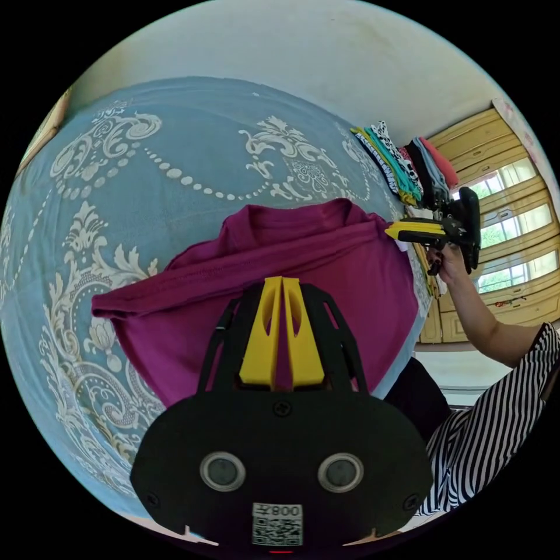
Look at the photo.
Relative to the camera, the spot at pixel (415, 261) sits at a depth of 45.7 cm.
From the viewpoint of this photo, the spot at pixel (149, 248) is 13.2 cm away.
From the viewpoint of this photo, the spot at pixel (168, 300) is 12.0 cm away.
Looking through the camera, the spot at pixel (205, 279) is about 14.2 cm away.
The straight-line distance between the spot at pixel (149, 248) and the spot at pixel (415, 261) is 68.3 cm.
